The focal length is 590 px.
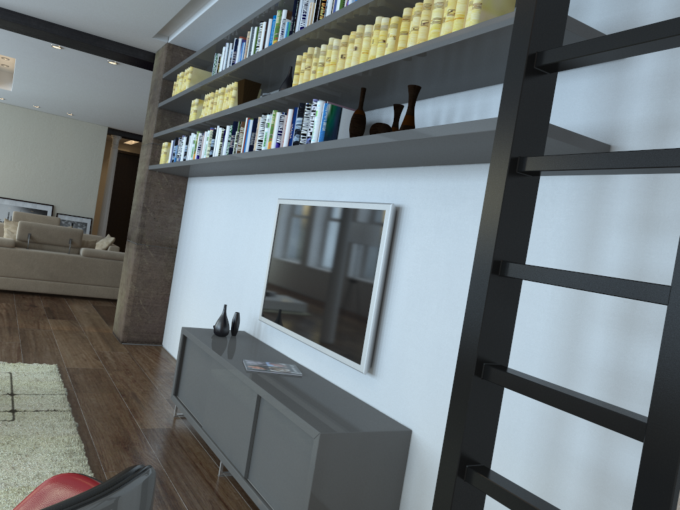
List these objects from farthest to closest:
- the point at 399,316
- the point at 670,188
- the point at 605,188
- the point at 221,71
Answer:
the point at 221,71 → the point at 399,316 → the point at 605,188 → the point at 670,188

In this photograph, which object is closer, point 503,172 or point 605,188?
point 503,172

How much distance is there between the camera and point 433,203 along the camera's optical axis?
257 cm

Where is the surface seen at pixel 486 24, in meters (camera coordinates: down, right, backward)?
(-0.72, 0.46, -1.83)

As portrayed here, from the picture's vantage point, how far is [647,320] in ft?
5.52

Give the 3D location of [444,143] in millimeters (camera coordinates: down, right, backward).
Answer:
(-390, 365, -2055)

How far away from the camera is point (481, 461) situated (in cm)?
155

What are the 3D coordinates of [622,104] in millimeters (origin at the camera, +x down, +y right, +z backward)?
(-470, 884, -1842)

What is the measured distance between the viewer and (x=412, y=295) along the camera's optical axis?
2617 mm

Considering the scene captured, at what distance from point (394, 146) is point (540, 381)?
3.84 feet

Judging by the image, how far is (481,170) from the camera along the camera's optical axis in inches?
92.4

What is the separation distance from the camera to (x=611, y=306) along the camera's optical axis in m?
1.79

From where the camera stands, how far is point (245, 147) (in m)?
3.66

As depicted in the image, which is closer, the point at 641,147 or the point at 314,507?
the point at 641,147

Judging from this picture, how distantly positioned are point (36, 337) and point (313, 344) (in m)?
3.61

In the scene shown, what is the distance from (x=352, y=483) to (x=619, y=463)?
1061 millimetres

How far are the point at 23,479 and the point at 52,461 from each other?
0.24 metres

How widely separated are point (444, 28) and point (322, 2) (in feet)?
3.49

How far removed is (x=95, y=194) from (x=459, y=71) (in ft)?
39.3

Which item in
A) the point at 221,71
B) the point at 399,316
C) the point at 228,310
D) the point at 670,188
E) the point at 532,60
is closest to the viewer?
the point at 532,60

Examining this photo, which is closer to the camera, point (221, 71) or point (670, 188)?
point (670, 188)

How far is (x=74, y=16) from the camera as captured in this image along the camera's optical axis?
543cm

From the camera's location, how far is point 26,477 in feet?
9.04
